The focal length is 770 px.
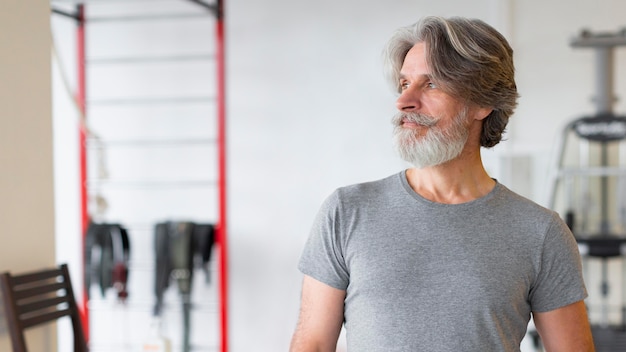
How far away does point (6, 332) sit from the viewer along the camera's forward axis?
261 centimetres

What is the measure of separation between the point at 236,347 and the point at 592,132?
2.34 metres

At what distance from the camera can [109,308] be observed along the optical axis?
462 cm

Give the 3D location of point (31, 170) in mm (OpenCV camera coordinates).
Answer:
(-989, -19, 2691)

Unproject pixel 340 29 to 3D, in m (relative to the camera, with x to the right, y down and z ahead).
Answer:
(0.16, -0.84, 4.39)

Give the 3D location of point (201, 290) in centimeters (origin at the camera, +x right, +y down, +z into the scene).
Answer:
(-67, 69, 459)

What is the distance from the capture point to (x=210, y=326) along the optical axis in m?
4.56

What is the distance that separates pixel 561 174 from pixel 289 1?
1.81m

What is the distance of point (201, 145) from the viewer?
4535 millimetres

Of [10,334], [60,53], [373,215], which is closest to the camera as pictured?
[373,215]

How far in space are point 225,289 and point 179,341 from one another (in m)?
0.53

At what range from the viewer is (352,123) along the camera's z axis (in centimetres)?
439

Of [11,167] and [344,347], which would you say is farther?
[344,347]

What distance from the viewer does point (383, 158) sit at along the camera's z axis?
14.3 ft

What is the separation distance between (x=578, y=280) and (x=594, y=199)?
2.93 meters

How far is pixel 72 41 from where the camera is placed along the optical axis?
470cm

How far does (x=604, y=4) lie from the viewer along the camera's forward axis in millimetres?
4230

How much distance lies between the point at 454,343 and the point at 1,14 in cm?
187

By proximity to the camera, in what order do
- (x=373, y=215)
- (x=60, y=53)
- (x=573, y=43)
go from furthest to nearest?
(x=60, y=53) > (x=573, y=43) > (x=373, y=215)

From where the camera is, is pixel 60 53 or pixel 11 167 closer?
pixel 11 167

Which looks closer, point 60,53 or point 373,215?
point 373,215

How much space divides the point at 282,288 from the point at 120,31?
183cm

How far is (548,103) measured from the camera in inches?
168
